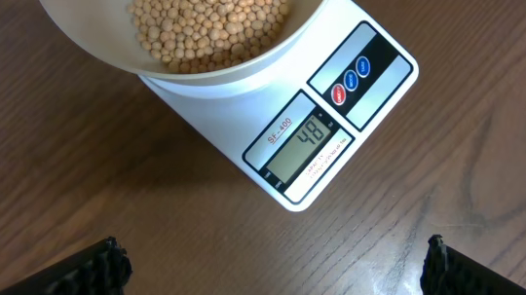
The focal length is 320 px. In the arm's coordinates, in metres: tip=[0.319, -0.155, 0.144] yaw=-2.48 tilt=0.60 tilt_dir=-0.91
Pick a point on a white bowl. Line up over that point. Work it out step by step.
White bowl: at (278, 50)
Spot straight below the gripper: (277, 220)
Error right in the picture ≈ -0.001 m
Error up in the picture ≈ 0.092 m
Picture right, in the arm's axes = (cos(yaw), sin(yaw)) = (cos(-2.48), sin(-2.48)) = (-0.789, -0.614)
Picture up, in the arm's axes = (-sin(yaw), cos(yaw)) = (0.614, -0.789)
Move = error right × picture right + error up × picture up = -0.001 × (-0.789, -0.614) + 0.092 × (0.614, -0.789) = (0.057, -0.072) m
Goal = tip + move = (0.319, -0.155) + (0.057, -0.072) = (0.376, -0.227) m
Length of the move = √(0.057² + (-0.072)²) = 0.092 m
Lined up already (within 0.02 m)? 0.092 ≥ 0.02, so no
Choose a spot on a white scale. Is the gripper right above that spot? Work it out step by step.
White scale: at (374, 81)
Spot straight below the gripper: (277, 220)
Error right in the picture ≈ 0.074 m
Error up in the picture ≈ 0.108 m
Picture right, in the arm's axes = (cos(yaw), sin(yaw)) = (cos(-2.48), sin(-2.48)) = (-0.789, -0.614)
Picture up, in the arm's axes = (-sin(yaw), cos(yaw)) = (0.614, -0.789)
Move = error right × picture right + error up × picture up = 0.074 × (-0.789, -0.614) + 0.108 × (0.614, -0.789) = (0.008, -0.131) m
Goal = tip + move = (0.319, -0.155) + (0.008, -0.131) = (0.327, -0.286) m
Length of the move = √(0.008² + (-0.131)²) = 0.131 m
Lined up (within 0.02 m)? 0.131 ≥ 0.02, so no
